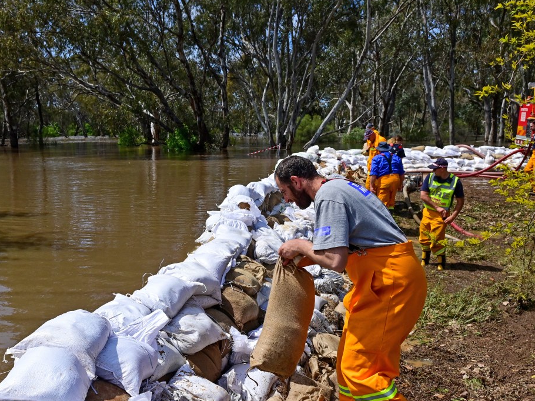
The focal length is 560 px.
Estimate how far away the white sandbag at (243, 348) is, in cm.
367.4
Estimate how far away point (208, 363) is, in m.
3.381
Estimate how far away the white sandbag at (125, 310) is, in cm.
328.3
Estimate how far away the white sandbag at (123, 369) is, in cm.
282.0
